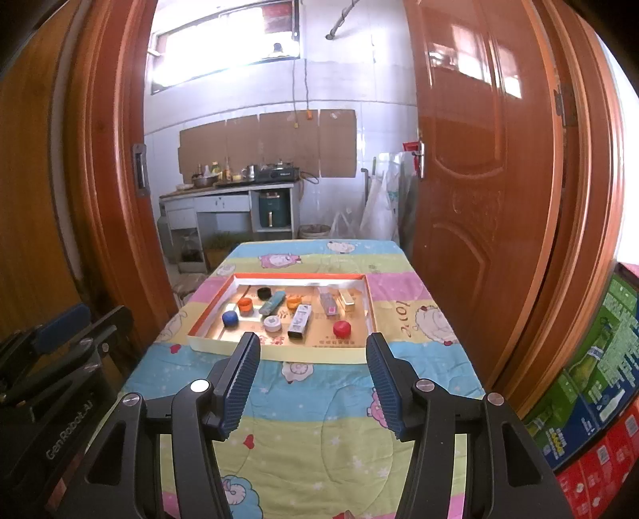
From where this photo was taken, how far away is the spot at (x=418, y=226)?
About 46 inches

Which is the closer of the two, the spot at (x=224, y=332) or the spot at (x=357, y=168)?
The spot at (x=224, y=332)

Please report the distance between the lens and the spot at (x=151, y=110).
About 73 inches

